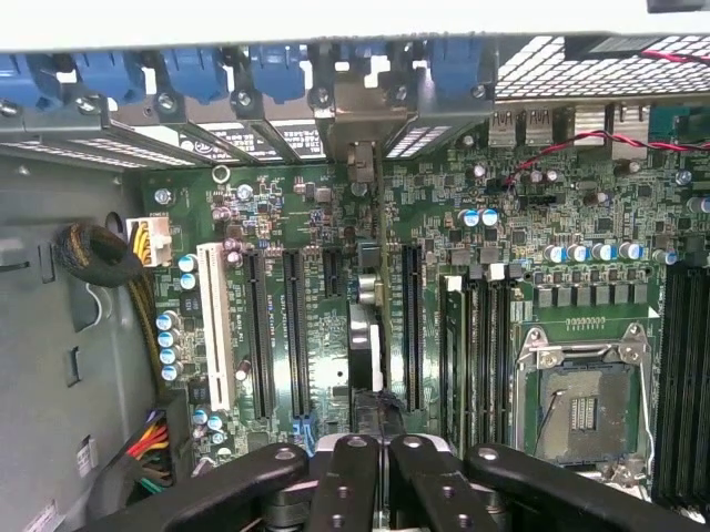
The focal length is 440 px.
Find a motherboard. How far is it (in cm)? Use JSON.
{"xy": [504, 296], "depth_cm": 23.0}
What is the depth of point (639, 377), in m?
0.242
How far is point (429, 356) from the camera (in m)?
0.237
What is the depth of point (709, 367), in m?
0.243
